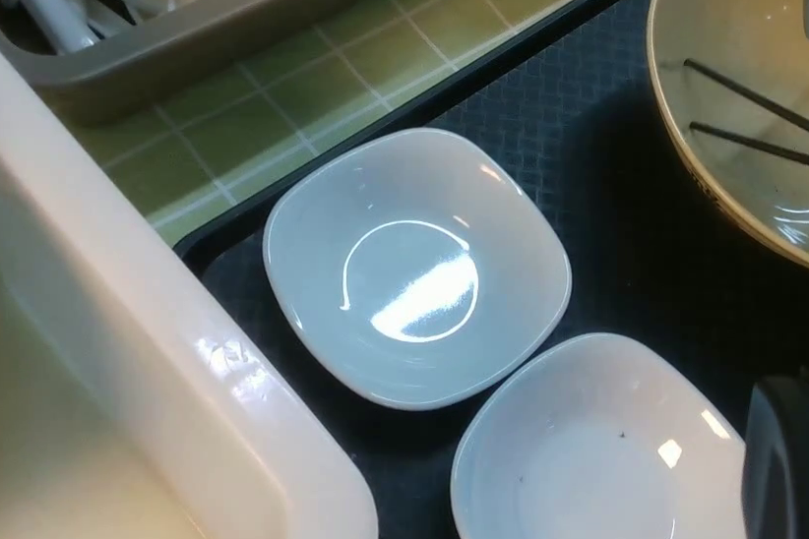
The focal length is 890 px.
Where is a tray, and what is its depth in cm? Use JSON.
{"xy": [550, 102], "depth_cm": 48.6}
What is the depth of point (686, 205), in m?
0.475
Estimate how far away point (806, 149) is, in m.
0.495
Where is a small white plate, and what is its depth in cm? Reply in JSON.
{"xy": [418, 265], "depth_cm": 41.6}
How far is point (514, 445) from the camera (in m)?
0.381
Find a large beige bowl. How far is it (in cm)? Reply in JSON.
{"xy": [724, 14], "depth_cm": 48.2}
